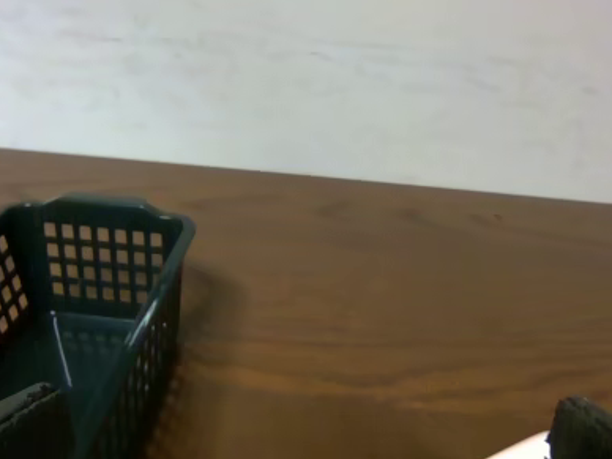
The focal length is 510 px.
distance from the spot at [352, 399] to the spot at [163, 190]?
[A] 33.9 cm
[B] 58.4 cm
[A] 33.9 cm
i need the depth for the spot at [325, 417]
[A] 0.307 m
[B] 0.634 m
[A] 0.307 m
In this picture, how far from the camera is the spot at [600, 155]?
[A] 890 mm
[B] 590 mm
[B] 590 mm
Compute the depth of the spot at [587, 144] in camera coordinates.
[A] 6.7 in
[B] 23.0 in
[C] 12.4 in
[B] 23.0 in
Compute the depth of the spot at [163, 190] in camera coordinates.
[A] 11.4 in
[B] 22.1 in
[B] 22.1 in
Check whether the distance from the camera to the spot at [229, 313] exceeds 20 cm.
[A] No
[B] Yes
[B] Yes
